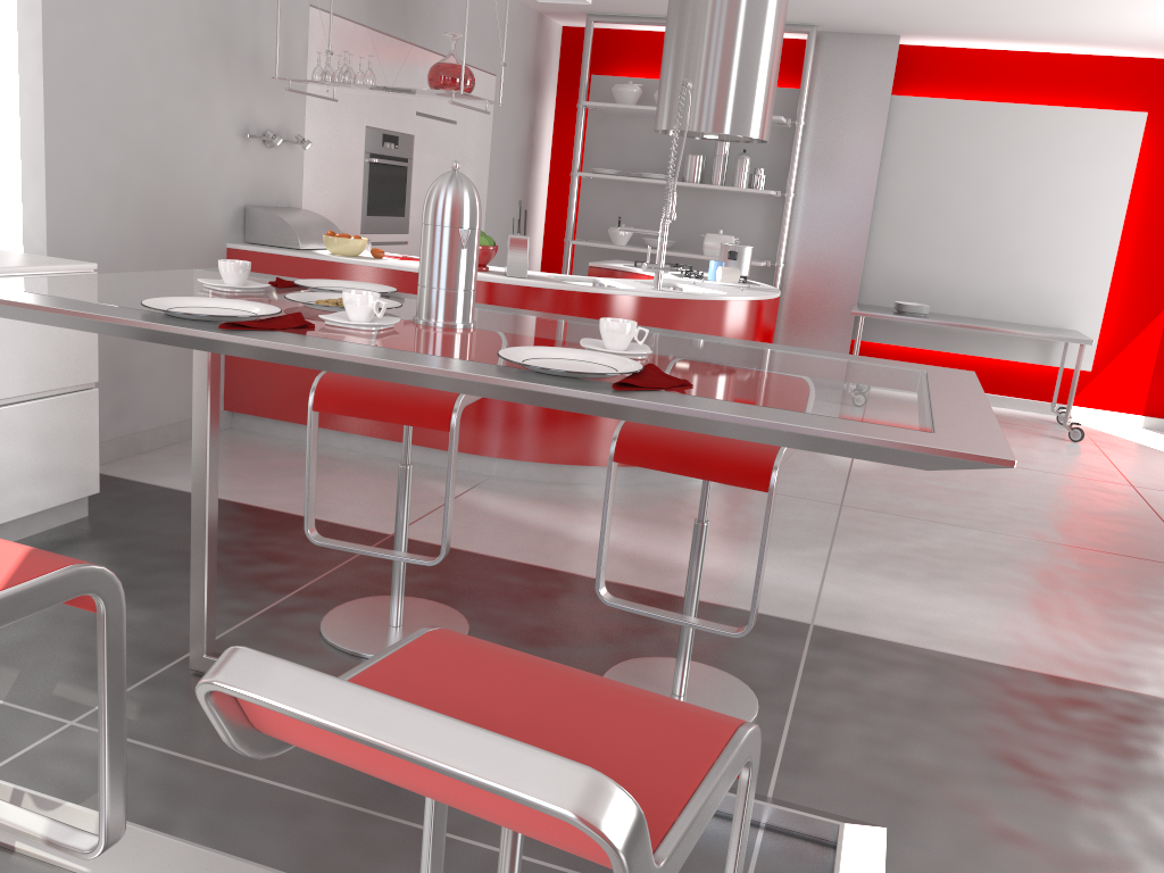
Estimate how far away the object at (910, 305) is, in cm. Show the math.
Opposite edges: (894, 306), (930, 306)
True span: about 25.4 cm
Span in the image = 930 - 894 = 36 px
Focal length: about 1010 px
Distance from the camera = focal length * true span / span in the image = 1010 * 25.4 / 36 = 712.6 cm
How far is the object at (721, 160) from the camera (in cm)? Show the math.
Opposite edges: (723, 140), (717, 185)
True span: about 33.3 cm
Span in the image = sqrt((723 - 717)^2 + (185 - 140)^2) = 45 px
Distance from the camera = focal length * true span / span in the image = 1010 * 33.3 / 45 = 747.4 cm
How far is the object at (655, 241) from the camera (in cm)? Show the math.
Opposite edges: (643, 240), (675, 240)
True span: about 25.6 cm
Span in the image = 675 - 643 = 32 px
Distance from the camera = focal length * true span / span in the image = 1010 * 25.6 / 32 = 808.0 cm
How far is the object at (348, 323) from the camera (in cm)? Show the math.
Opposite edges: (319, 316), (399, 322)
True span: about 13.5 cm
Span in the image = sqrt((399 - 319)^2 + (322 - 316)^2) = 80 px
Distance from the camera = focal length * true span / span in the image = 1010 * 13.5 / 80 = 170.4 cm
